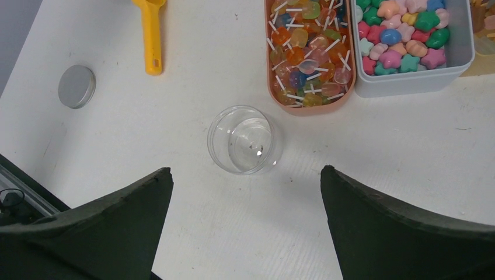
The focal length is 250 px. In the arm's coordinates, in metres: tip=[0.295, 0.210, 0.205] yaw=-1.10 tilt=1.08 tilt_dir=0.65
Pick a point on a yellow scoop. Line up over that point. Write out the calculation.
Yellow scoop: pixel (155, 49)
Where the gripper would land: (296, 178)
Offset right in the picture ≈ -0.214 m
Offset up in the picture ≈ 0.211 m
Picture right, in the arm's axes = (cos(yaw), sin(yaw)) = (cos(-1.10), sin(-1.10)) = (0.454, -0.891)
Picture up, in the arm's axes = (-sin(yaw), cos(yaw)) = (0.891, 0.454)
Move = offset right × picture right + offset up × picture up = -0.214 × (0.454, -0.891) + 0.211 × (0.891, 0.454) = (0.091, 0.286) m
New position = tip + move = (0.295, 0.210) + (0.091, 0.286) = (0.386, 0.496) m
Length of the move = √(0.091² + 0.286²) = 0.300 m
Lined up before moving (within 0.02 m)? 0.300 ≥ 0.02, so no
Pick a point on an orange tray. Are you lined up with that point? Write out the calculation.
Orange tray: pixel (304, 111)
Where the gripper would land: (296, 178)
Offset right in the picture ≈ 0.018 m
Offset up in the picture ≈ 0.080 m
Picture right, in the arm's axes = (cos(yaw), sin(yaw)) = (cos(-1.10), sin(-1.10)) = (0.454, -0.891)
Picture up, in the arm's axes = (-sin(yaw), cos(yaw)) = (0.891, 0.454)
Move = offset right × picture right + offset up × picture up = 0.018 × (0.454, -0.891) + 0.080 × (0.891, 0.454) = (0.079, 0.020) m
New position = tip + move = (0.295, 0.210) + (0.079, 0.020) = (0.374, 0.230) m
Length of the move = √(0.079² + 0.020²) = 0.081 m
Lined up (within 0.02 m)? 0.081 ≥ 0.02, so no
